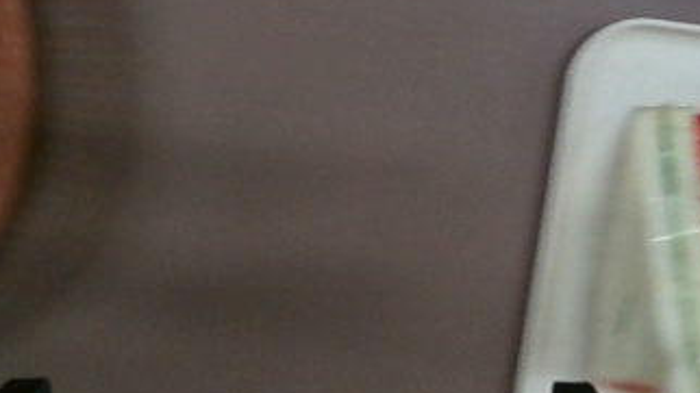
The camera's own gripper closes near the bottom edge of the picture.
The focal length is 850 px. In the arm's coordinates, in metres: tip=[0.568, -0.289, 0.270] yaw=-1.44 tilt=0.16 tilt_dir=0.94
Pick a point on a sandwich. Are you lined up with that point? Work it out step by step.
Sandwich: at (692, 263)
Where the gripper would land: (404, 196)
Gap right in the image ≈ 0.119 m
Gap up in the image ≈ -0.015 m
Image right, in the arm's axes = (cos(yaw), sin(yaw)) = (cos(-1.44), sin(-1.44)) = (0.130, -0.991)
Image up, in the arm's axes = (-sin(yaw), cos(yaw)) = (0.991, 0.130)
Move = gap right * image right + gap up * image up = 0.119 * (0.130, -0.991) + (-0.015) * (0.991, 0.130) = (0.001, -0.120) m
New position = tip + move = (0.568, -0.289) + (0.001, -0.120) = (0.569, -0.409) m
Distance to move = sqrt(0.001^2 + (-0.120)^2) = 0.120 m
Lined up (within 0.02 m)? 0.120 >= 0.02, so no
